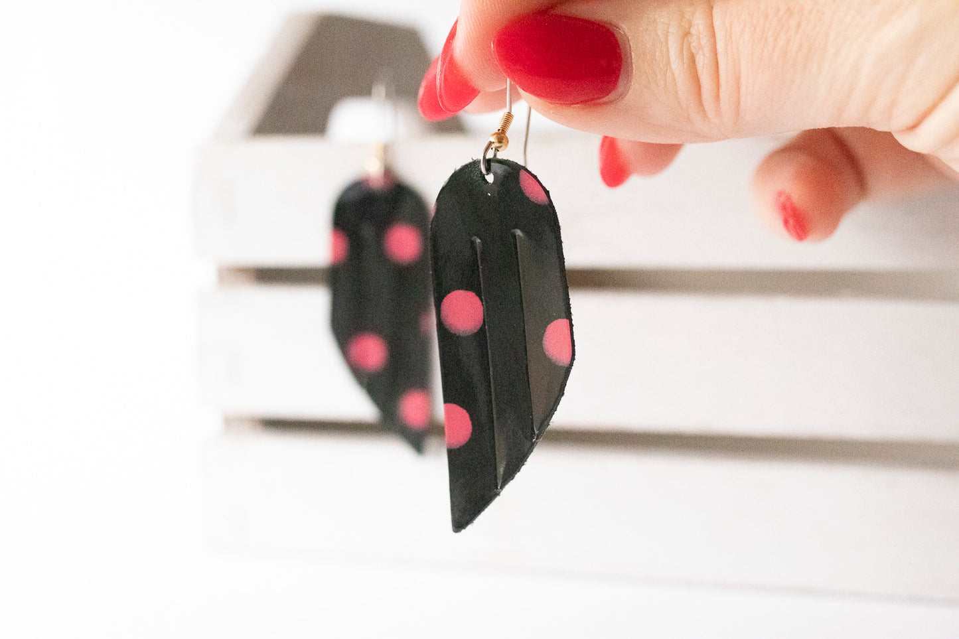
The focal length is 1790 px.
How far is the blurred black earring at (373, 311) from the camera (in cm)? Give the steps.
Endpoints: (387, 171), (392, 428)
Physical size ~ 5.3 cm
Size in the image = sqrt((392 - 387)**2 + (428 - 171)**2) = 257 px
Distance = focal length * physical size / size in the image = 1790 * 5.3 / 257 = 36.9 cm
